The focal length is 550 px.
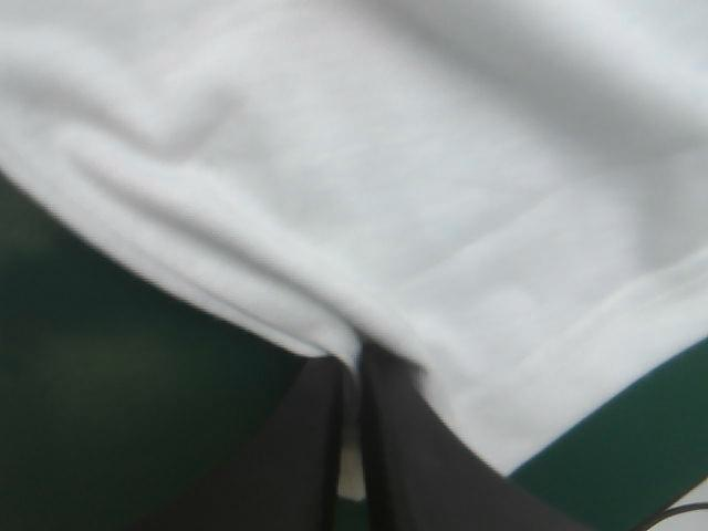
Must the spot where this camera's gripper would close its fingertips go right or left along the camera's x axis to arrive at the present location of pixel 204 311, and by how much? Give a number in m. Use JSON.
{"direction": "left", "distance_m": 0.028}

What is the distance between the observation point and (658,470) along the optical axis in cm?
14.1

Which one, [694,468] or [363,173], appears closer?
[363,173]

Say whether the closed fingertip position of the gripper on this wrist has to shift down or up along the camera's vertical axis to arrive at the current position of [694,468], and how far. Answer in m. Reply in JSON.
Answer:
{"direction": "down", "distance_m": 0.029}

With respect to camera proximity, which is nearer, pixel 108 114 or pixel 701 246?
pixel 108 114

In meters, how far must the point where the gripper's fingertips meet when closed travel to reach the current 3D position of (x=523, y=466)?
0.05

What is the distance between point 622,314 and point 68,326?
11.2 cm

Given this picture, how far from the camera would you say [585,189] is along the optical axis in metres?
0.11

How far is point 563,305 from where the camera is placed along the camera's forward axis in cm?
11.8

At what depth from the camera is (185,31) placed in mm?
88

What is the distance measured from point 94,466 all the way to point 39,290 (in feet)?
0.13

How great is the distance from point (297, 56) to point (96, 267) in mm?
50

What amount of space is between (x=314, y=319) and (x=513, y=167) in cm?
4.8

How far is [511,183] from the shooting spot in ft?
0.35

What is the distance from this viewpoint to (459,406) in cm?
11.7

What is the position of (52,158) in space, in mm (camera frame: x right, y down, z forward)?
(-47, -13, 88)

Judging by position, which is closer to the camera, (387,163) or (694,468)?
(387,163)

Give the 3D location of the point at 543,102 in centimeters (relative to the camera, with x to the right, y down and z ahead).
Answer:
(3.7, -2.6, 10.4)

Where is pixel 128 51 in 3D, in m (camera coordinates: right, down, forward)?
(-0.035, -0.030, 0.087)

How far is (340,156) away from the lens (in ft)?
0.32

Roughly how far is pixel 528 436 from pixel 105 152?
4.09 inches

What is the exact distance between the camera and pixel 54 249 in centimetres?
9.3

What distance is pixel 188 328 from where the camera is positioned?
102 millimetres

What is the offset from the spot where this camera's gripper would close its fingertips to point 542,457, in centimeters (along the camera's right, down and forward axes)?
(4.4, 2.1, 1.2)

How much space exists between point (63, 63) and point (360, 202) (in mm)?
52
